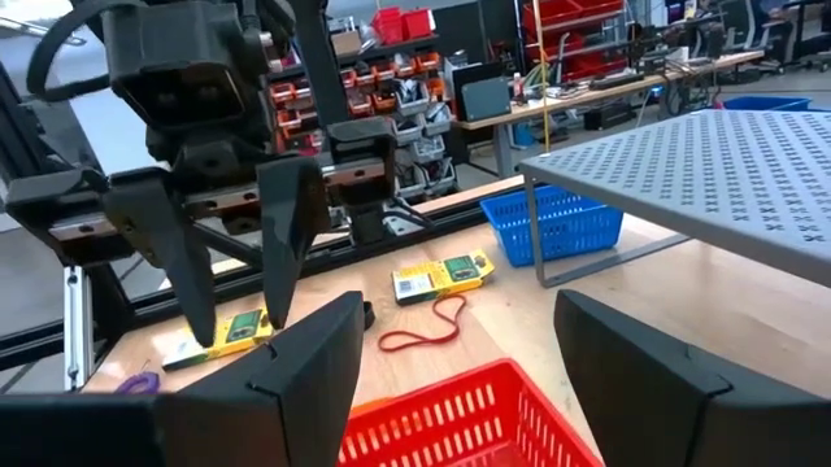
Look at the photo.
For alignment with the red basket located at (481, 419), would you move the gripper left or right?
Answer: That's right.
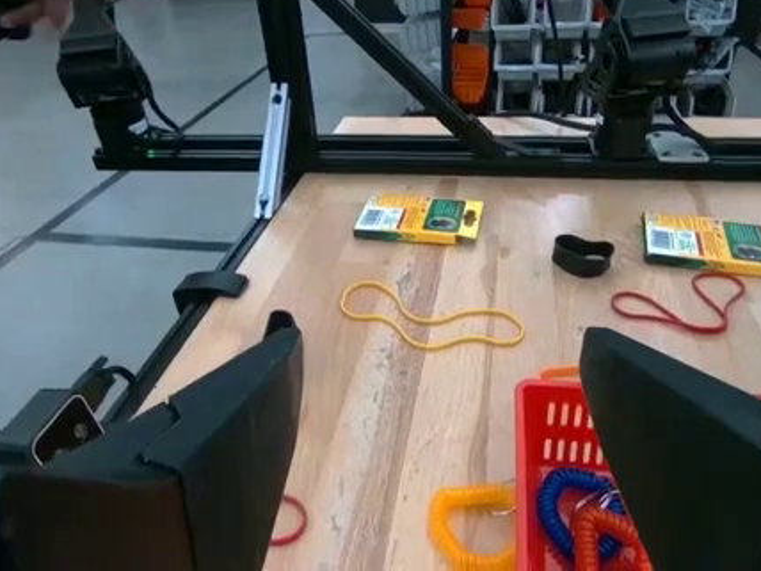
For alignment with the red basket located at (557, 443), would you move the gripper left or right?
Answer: That's right.
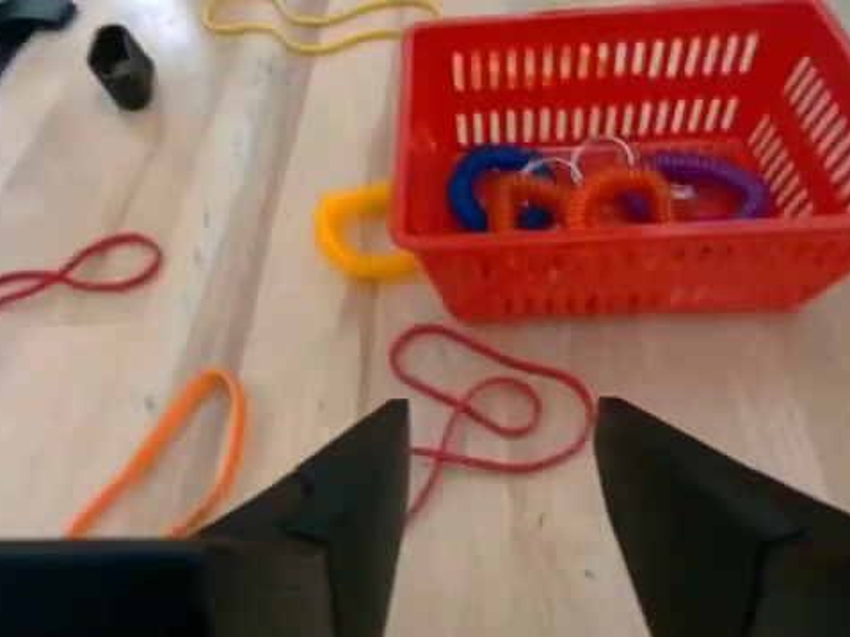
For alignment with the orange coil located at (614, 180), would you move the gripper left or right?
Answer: That's right.
